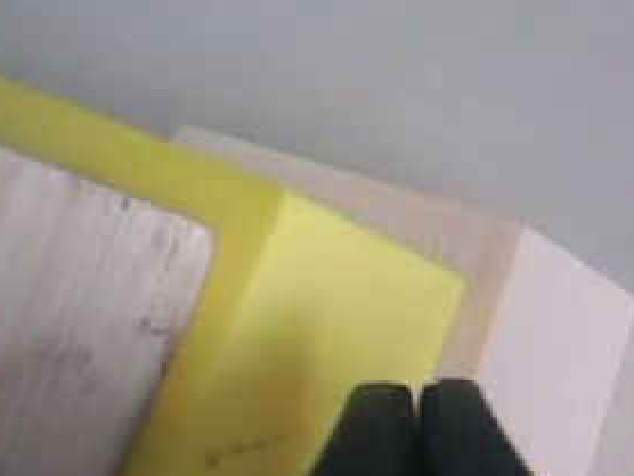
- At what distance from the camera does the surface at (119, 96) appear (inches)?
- 13.4 inches
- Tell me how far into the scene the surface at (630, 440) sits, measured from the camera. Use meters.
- 0.245 meters
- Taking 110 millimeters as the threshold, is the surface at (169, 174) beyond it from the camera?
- yes
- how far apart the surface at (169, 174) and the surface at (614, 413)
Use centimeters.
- 13.9 centimeters
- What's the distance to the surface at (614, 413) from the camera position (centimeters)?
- 24.8 centimeters
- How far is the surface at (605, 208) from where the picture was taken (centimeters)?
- 25.7 centimeters
